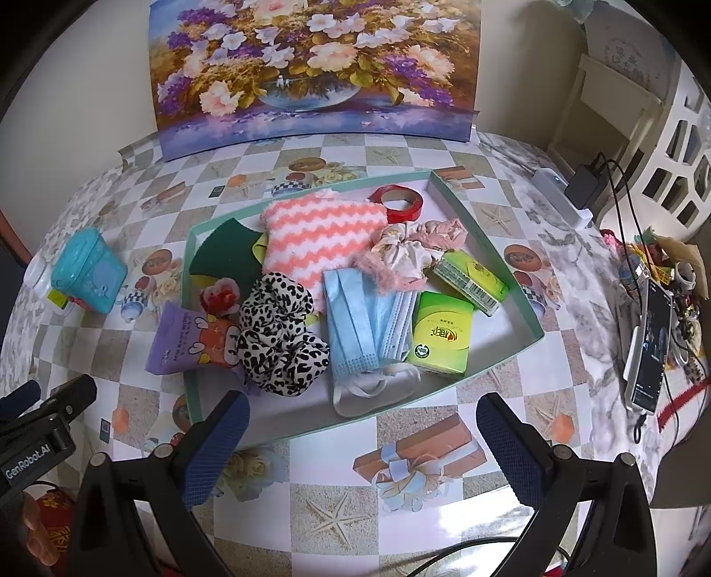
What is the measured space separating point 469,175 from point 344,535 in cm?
44.1

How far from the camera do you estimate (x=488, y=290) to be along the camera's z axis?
20.2 centimetres

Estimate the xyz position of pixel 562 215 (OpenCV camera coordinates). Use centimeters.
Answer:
(31.0, -15.0, 31.4)

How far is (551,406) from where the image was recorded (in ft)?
0.645

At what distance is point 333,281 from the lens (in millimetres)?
213

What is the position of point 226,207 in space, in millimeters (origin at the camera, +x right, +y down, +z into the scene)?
(-173, -136, 304)

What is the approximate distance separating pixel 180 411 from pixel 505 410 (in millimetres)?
242

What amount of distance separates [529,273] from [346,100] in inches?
14.78

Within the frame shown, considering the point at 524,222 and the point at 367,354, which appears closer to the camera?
the point at 367,354

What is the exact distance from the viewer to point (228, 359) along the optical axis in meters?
0.175

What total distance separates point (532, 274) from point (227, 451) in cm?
31.6

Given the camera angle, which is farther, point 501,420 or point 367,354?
point 367,354

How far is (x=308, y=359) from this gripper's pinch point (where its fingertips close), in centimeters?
6.6

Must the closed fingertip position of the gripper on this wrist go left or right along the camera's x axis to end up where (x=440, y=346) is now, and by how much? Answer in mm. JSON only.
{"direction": "right", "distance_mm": 59}

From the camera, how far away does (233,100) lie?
0.322 m

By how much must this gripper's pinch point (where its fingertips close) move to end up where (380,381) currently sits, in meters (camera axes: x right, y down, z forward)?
(0.014, 0.016, 0.077)

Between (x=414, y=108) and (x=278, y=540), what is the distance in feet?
1.873

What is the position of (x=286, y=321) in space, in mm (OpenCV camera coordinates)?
(-55, 6, 200)

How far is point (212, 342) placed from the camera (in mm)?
174

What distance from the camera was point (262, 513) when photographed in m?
0.158

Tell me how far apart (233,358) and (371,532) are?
16.6cm

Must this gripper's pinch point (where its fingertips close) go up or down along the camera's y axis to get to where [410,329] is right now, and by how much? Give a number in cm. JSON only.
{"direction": "up", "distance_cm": 2.4}

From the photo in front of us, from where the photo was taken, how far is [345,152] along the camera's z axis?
13.95 inches

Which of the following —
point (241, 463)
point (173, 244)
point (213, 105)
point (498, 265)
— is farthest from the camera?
point (213, 105)

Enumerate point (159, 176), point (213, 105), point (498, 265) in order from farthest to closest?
1. point (159, 176)
2. point (213, 105)
3. point (498, 265)

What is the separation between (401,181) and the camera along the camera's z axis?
0.970 feet

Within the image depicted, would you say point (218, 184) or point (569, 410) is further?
point (218, 184)
